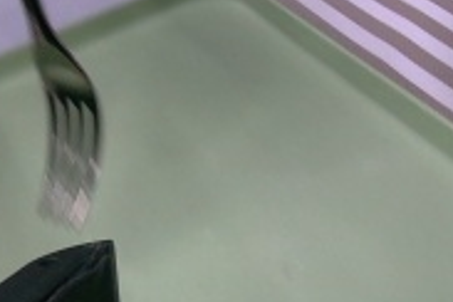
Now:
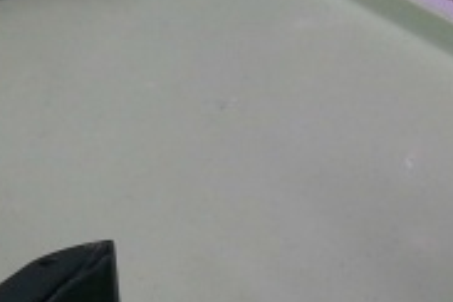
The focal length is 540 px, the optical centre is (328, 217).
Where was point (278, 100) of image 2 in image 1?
[347, 269]
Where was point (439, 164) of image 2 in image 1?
out of view
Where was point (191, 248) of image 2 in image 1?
out of view
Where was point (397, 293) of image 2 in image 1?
out of view
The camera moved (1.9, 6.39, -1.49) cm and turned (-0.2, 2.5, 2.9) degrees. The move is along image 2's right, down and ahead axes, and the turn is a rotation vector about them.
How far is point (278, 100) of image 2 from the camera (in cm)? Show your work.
In image 1: (347, 269)
Lens distortion: small
Corrected for the turn = (347, 269) rotated by (0.2, -2.5, -2.9) degrees = (326, 267)
Parallax in y = 267 − 100 = 167 px
Pixels from centre = 267 − 217 = 50 px
Depth = (focal length × move down − pixels from centre × move ahead) ÷ parallax = (540 × 6.39 − 50 × (-1.49)) ÷ 167 = (3450.6 − (-74.5)) ÷ 167 = 3525.1 ÷ 167 = 21.1 cm
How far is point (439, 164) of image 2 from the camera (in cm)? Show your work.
In image 1: out of view, so can't triangulate
Estimated depth ≈ 18.2 cm
